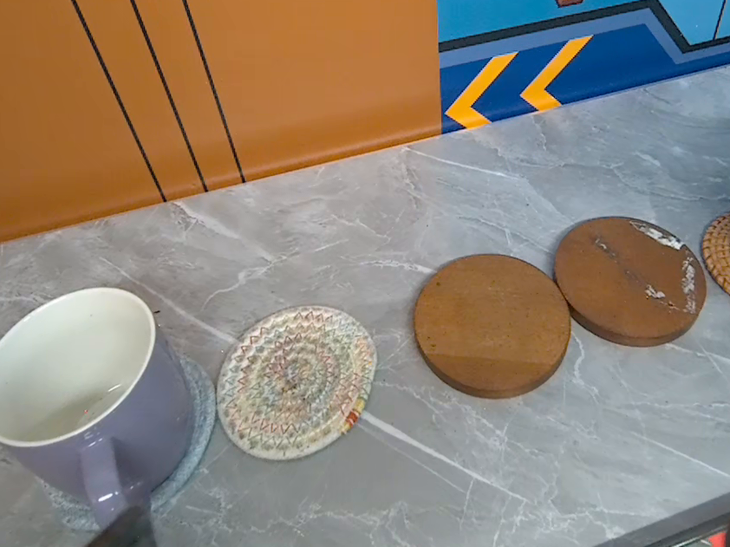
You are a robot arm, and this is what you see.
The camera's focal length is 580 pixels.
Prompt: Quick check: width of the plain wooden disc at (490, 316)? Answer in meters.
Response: 0.109 m

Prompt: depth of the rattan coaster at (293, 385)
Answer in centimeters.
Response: 38.4 cm

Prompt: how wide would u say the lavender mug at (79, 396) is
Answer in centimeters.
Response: 11.2 cm

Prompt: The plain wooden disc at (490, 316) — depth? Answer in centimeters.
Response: 40.9 cm

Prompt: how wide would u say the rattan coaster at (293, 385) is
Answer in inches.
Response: 4.0 in

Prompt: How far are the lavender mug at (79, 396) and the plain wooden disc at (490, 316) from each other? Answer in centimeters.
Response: 26.3 cm

